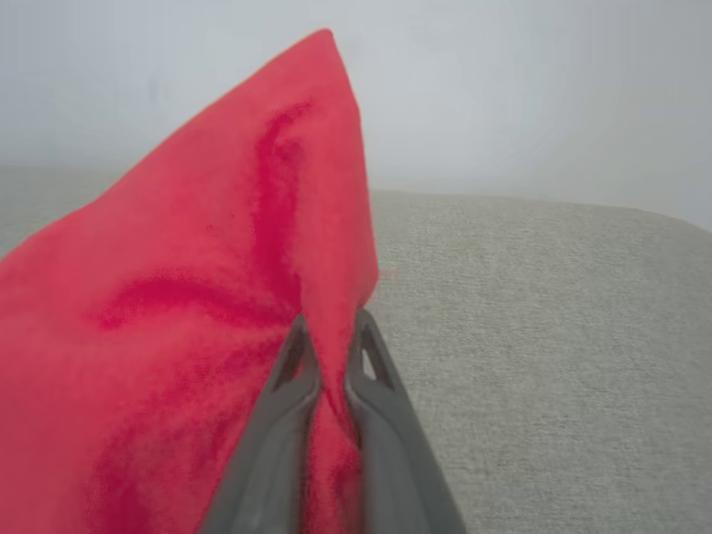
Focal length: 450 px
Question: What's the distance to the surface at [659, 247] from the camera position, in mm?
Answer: 282 mm

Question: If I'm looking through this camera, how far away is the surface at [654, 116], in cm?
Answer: 41.6 cm

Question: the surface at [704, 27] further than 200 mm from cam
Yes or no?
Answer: yes

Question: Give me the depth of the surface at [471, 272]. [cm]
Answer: 24.5 cm

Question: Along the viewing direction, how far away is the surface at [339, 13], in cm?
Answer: 37.7 cm

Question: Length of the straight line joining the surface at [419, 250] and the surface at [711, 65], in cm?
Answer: 33.4 cm

